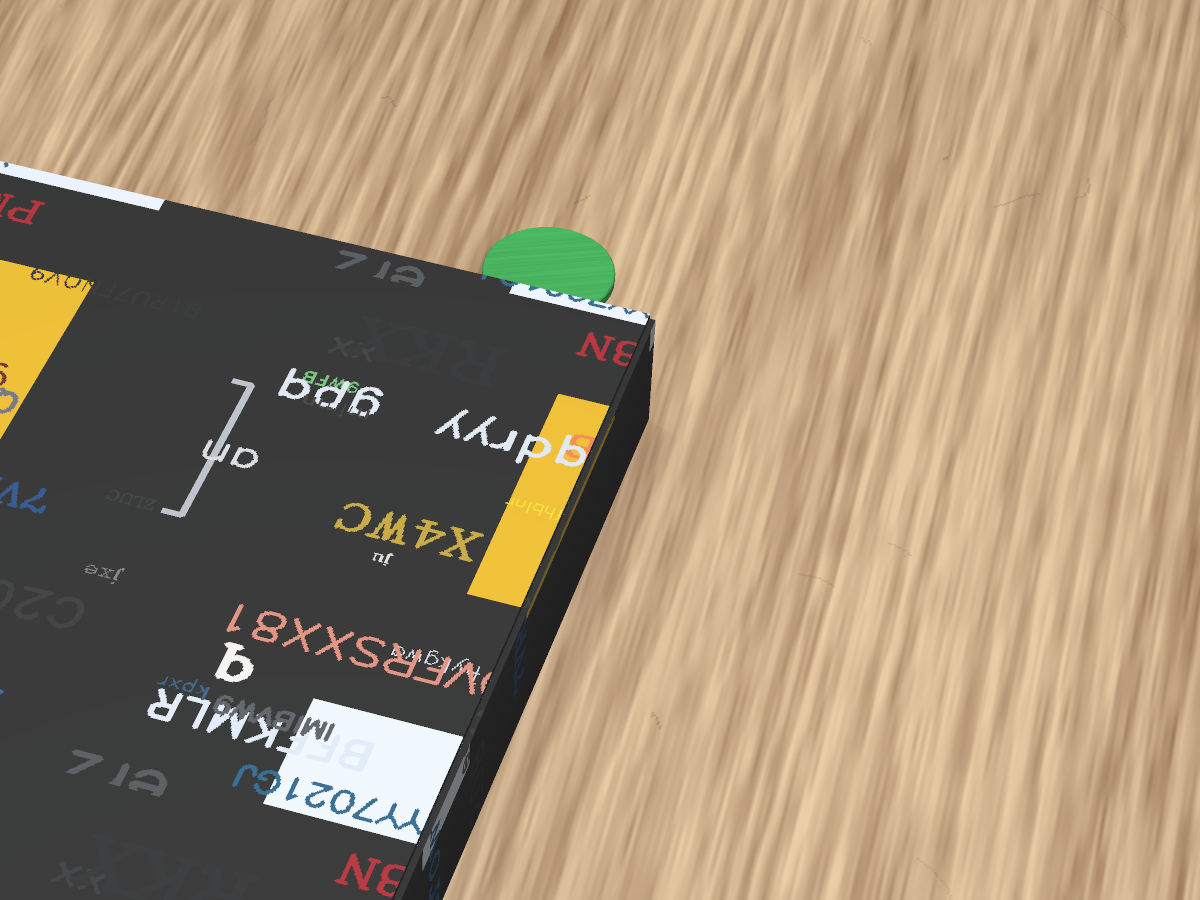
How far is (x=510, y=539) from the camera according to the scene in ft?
1.988

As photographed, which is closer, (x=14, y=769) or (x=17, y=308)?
(x=14, y=769)

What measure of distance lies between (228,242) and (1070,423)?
14.1cm

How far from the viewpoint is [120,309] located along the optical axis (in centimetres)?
63.9

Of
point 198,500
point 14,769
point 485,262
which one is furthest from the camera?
point 485,262

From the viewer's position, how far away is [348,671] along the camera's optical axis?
585mm

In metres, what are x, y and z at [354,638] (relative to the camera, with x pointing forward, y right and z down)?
(0.590, -0.036, 0.028)

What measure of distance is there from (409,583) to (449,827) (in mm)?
41

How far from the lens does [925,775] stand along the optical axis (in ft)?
1.990

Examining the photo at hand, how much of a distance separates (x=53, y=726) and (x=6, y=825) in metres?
0.019

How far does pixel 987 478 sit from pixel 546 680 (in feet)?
0.280

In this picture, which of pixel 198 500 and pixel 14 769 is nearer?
pixel 14 769

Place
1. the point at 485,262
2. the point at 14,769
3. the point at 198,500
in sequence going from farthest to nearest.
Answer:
the point at 485,262
the point at 198,500
the point at 14,769

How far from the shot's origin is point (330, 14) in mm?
732

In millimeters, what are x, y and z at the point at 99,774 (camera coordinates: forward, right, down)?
(569, -71, 46)

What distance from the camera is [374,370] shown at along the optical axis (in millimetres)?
631

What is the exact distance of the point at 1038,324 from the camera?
68.0 centimetres

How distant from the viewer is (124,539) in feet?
1.977

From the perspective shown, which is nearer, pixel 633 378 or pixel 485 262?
pixel 633 378

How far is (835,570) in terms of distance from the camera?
636 millimetres

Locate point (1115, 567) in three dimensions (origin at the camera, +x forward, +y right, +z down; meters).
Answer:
(0.640, 0.082, 0.019)

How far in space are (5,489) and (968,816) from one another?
15.3 centimetres

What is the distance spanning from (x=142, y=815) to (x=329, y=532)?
0.201 feet
